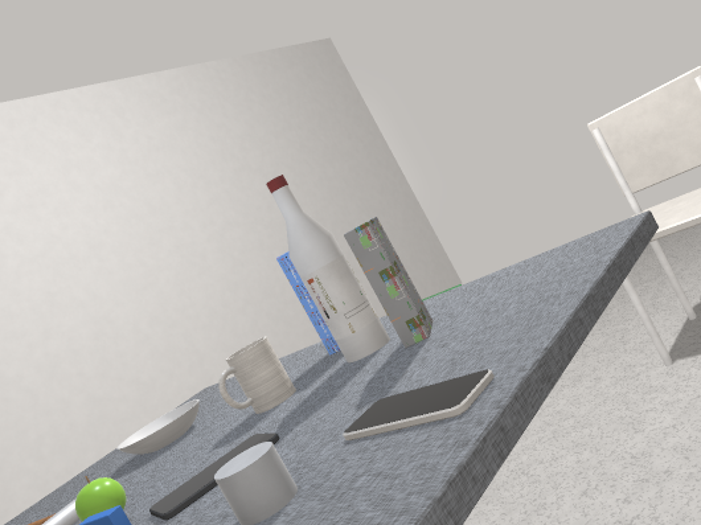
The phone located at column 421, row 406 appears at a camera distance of 60.3 centimetres.
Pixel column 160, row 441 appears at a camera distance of 113.0 centimetres.
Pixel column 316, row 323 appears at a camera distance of 116.7 centimetres.
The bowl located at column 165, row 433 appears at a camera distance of 112.6 centimetres.
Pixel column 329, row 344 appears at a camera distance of 116.9 centimetres.
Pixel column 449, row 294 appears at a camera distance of 114.0 centimetres.
